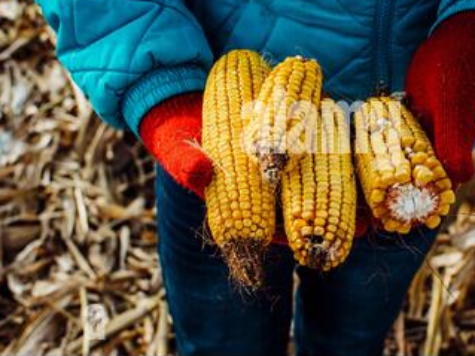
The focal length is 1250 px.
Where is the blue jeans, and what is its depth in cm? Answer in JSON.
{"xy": [271, 312], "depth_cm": 129.6}
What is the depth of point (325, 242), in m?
0.992
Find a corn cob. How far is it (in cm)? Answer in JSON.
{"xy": [236, 167], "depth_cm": 100.7}
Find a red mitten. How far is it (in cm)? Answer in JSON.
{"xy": [457, 84], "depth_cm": 104.1}
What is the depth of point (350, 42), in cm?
111.2
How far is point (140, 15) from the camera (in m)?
1.082
